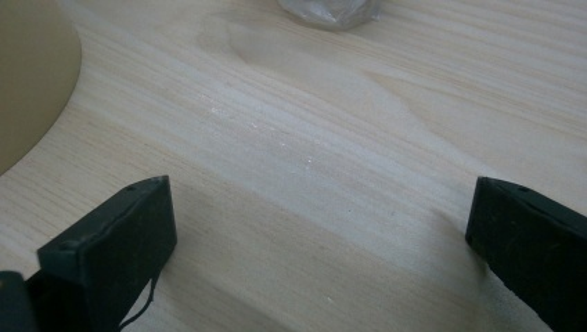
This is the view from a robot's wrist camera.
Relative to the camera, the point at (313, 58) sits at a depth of 0.133 m.
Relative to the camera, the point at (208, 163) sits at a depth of 0.109 m.
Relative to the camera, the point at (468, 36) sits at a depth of 0.139 m.
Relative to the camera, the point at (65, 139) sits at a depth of 0.114 m.
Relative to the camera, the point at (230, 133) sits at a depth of 0.115 m.
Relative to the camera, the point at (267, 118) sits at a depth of 0.118 m.
